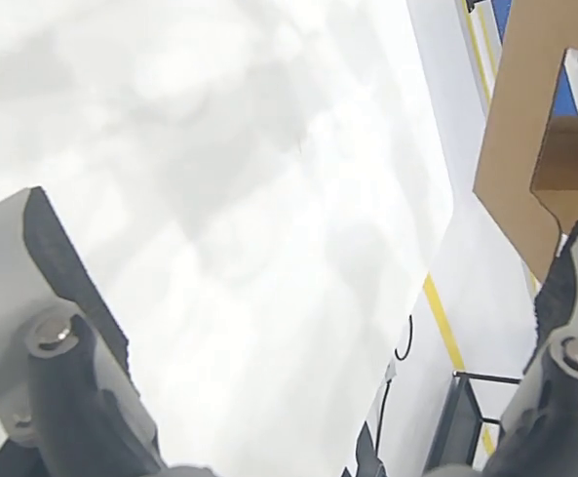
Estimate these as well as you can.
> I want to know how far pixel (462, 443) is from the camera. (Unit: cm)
around 213 cm
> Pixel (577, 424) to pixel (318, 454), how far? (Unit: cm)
around 41 cm
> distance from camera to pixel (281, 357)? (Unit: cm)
around 40 cm
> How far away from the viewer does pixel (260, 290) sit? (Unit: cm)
around 38 cm
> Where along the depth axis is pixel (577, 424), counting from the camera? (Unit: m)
around 0.07 m
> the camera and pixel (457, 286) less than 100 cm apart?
no
